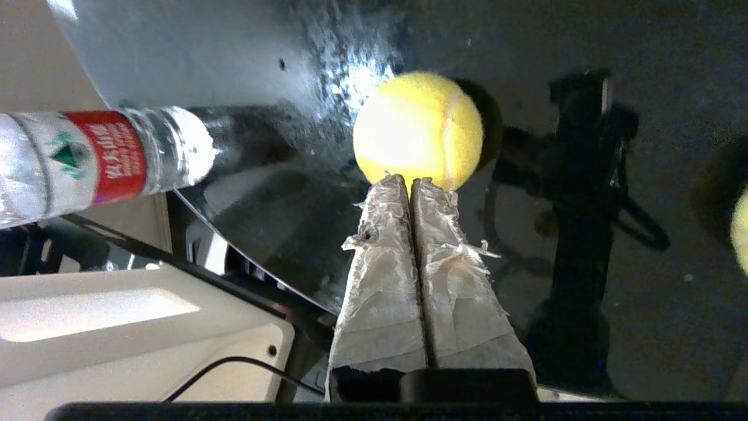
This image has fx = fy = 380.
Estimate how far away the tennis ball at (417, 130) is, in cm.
19.1
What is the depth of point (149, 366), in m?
0.263
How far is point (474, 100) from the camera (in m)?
0.214
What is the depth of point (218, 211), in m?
0.333
